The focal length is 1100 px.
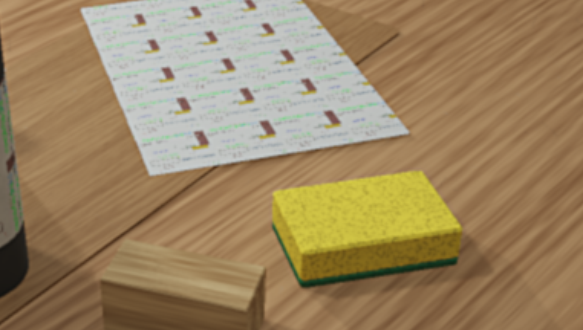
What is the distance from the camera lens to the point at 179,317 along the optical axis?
0.659 m

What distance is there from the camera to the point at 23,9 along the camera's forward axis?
3.458 feet

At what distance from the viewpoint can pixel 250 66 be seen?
0.965 m

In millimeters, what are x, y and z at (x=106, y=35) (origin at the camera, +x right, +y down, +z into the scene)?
(-171, -120, 1006)

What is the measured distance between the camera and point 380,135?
87.9 cm

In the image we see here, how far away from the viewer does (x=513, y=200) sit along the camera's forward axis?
81.7cm

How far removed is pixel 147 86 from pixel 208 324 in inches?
12.94

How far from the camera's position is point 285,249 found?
751mm

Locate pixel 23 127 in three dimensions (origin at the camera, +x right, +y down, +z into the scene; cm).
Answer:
(-21.6, -3.0, 87.1)

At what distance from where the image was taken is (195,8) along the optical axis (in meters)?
1.057

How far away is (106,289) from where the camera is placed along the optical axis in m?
0.662

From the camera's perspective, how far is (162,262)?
0.674 meters

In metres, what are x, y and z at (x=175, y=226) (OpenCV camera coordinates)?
(-0.082, 0.044, 0.775)
